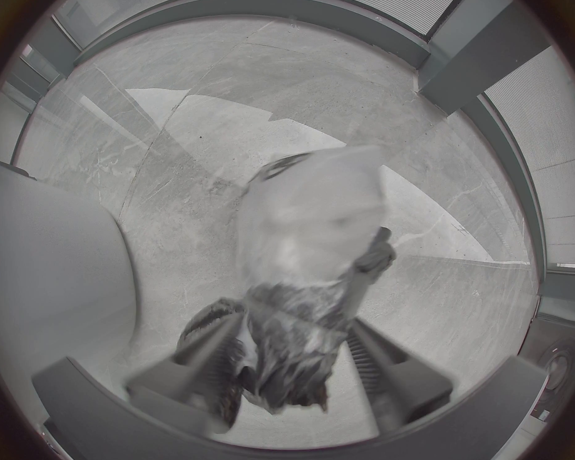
1. Work out how far the spot at pixel <190, 216> is from the camera's viewpoint. (in inches)
Roughly 6.1 inches
2. How far are the spot at pixel <268, 137> and the spot at pixel <190, 216> from each other (inches)?
Roughly 4.8 inches
3. Depth estimate for the spot at pixel <410, 240>, please. (in inches)
Roughly 6.4 inches
4. More than 4.1 inches between the camera and the spot at pixel <217, 140>?
Yes
